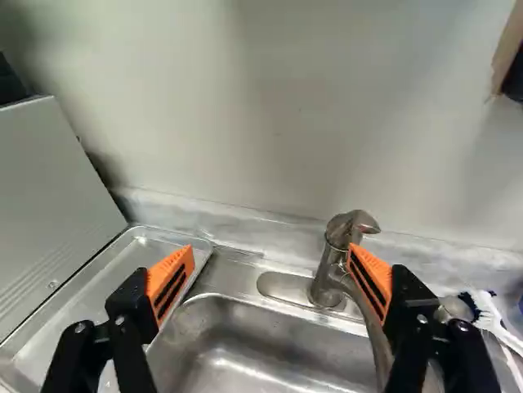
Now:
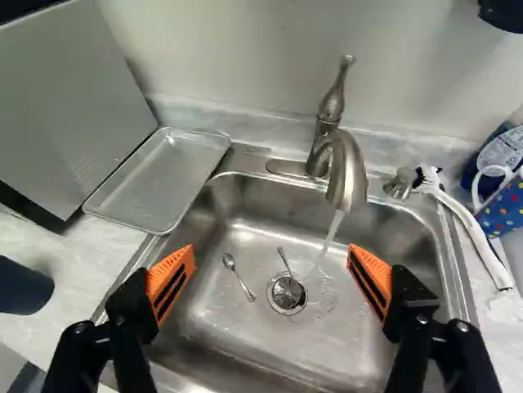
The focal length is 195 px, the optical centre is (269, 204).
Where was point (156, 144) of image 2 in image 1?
[122, 247]
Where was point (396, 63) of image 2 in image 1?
[419, 172]
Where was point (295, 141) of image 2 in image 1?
[295, 247]
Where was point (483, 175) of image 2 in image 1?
out of view
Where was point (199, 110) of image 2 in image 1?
[179, 208]
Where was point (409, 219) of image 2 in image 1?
hidden
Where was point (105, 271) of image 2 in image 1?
out of view
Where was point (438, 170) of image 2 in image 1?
[491, 296]
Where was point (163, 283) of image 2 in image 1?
on the gripper
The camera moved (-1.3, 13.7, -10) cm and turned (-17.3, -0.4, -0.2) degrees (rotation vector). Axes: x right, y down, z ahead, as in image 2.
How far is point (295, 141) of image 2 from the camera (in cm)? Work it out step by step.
Match in image 1: (295, 247)
Lens distortion: small
With the camera's turn undone = (295, 247) rotated by (17.3, 0.4, 0.2) degrees = (296, 188)
Shift in y = 188 - 141 = 47 px
Pixels from centre = 188 - 204 = -16 px
Depth = (focal length * move down - pixels from centre * move ahead) / shift = (195 * 13.7 - (-16) * (-10)) / 47 = (2671.5 - 160) / 47 = 2511.5 / 47 = 53.4 cm
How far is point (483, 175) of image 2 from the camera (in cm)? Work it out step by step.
Match in image 1: out of view, so can't triangulate
Estimated depth: about 38.7 cm
